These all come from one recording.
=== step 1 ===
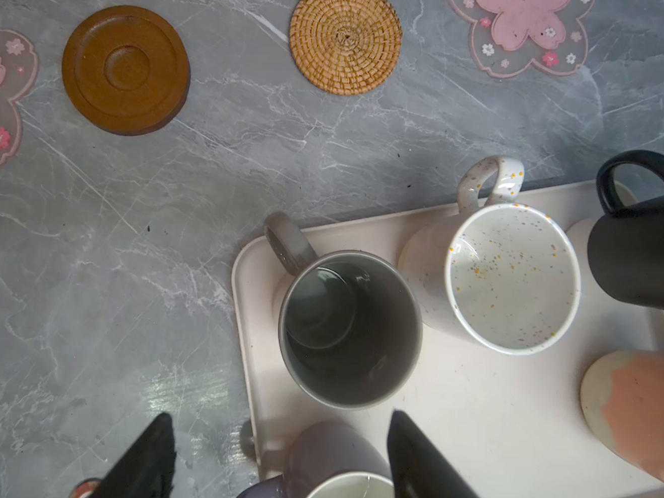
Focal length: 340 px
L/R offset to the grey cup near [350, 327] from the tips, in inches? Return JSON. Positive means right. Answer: {"right_in": 2.4}
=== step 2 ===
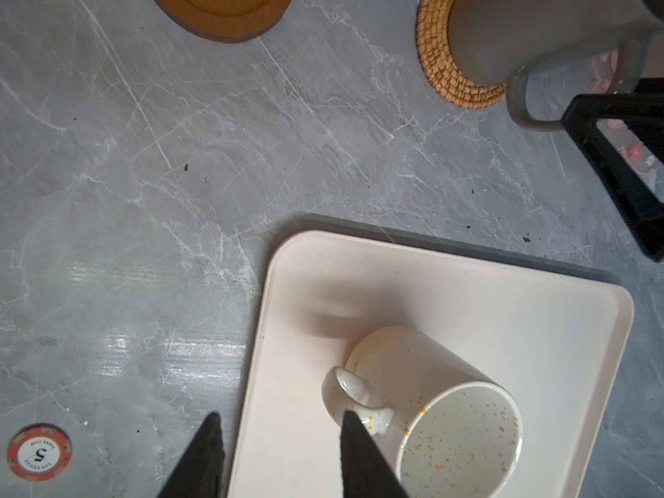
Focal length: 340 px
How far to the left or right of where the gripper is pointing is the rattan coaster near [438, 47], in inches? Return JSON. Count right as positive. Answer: {"right_in": 4.9}
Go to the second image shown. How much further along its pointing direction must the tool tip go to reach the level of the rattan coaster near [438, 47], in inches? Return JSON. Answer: {"result_in": 9.1}
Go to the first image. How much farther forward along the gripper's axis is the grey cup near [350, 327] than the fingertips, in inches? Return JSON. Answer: {"result_in": 6.5}
